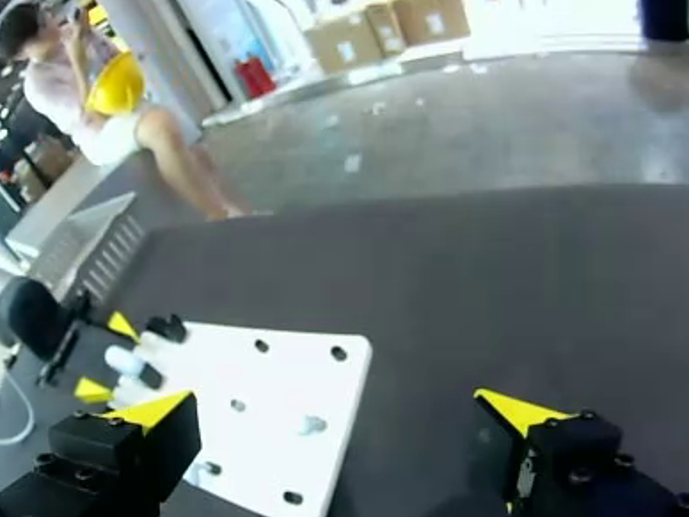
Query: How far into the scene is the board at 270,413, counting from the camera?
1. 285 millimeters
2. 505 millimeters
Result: 1. 285 millimeters
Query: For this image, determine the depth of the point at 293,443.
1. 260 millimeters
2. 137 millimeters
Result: 1. 260 millimeters
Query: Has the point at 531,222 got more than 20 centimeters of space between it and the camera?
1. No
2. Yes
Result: 2. Yes
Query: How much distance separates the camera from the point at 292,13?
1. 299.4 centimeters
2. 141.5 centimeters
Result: 1. 299.4 centimeters
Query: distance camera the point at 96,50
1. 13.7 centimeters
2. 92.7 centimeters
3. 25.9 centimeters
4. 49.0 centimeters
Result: 2. 92.7 centimeters
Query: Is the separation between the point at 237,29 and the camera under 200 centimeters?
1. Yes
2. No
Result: 2. No
